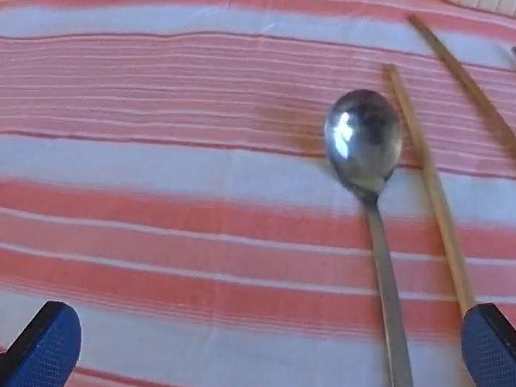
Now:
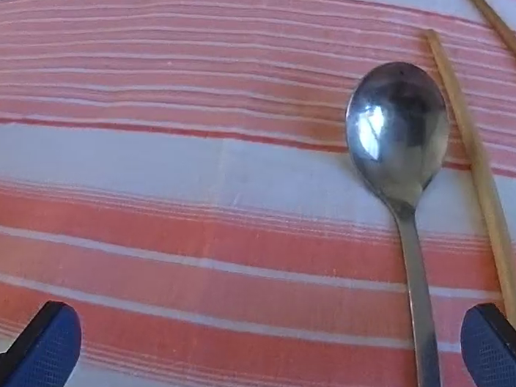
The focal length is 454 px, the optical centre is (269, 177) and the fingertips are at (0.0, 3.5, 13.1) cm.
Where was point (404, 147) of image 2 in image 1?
[368, 151]
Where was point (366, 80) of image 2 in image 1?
[338, 104]
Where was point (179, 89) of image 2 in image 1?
[196, 112]
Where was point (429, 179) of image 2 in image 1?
[388, 175]
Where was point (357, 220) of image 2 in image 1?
[335, 206]
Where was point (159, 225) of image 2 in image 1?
[188, 212]
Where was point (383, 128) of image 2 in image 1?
[352, 137]
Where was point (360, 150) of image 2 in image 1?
[335, 154]
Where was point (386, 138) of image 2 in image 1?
[354, 144]
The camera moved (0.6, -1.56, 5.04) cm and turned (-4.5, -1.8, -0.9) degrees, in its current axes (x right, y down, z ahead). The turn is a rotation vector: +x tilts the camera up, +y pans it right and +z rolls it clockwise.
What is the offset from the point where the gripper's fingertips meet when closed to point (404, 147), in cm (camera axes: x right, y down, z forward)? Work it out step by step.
Same point in image 1: (368, 151)
Lens distortion: small
With the camera's turn undone = (368, 151) rotated by (4.5, 1.8, 0.9) degrees = (385, 116)
Parallax in y = 116 - 147 = -31 px
Pixels from centre = 116 - 177 = -61 px
Depth = (focal length × move down - pixels from centre × move ahead) / parallax = (454 × (-1.56) - (-61) × 5.04) / (-31) = (-708.24 - (-307.44)) / (-31) = -400.8 / (-31) = 12.9 cm
Right of the camera ≈ 4.0 cm
Down from the camera ≈ -0.9 cm
From the fingertips = (right, down, depth) - fingertips = (4.0, -0.9, 12.9) - (0.0, 3.5, 13.1) = (4.0, -4.4, -0.2) cm
Between the fingers? no
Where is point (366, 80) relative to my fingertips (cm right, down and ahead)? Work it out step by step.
Same point in image 1: (338, 104)
Lens distortion: small
With the camera's turn undone = (338, 104) rotated by (4.5, 1.8, 0.9) degrees = (355, 68)
Parallax in y = 68 - 80 = -12 px
Pixels from centre = 68 - 177 = -109 px
Depth = (focal length × move down - pixels from centre × move ahead) / parallax = (454 × (-1.56) - (-109) × 5.04) / (-12) = (-708.24 - (-549.36)) / (-12) = -158.88 / (-12) = 13.2 cm
Right of the camera = (x - centre x) × depth / focal length = (366 - 269) × 13.2 / 454 = 2.8 cm
Down from the camera = (y - centre y) × depth / focal length = (80 - 177) × 13.2 / 454 = -2.8 cm
From the fingertips = (right, down, depth) - fingertips = (2.8, -2.8, 13.2) - (0.0, 3.5, 13.1) = (2.8, -6.3, 0.1) cm
Between the fingers? no
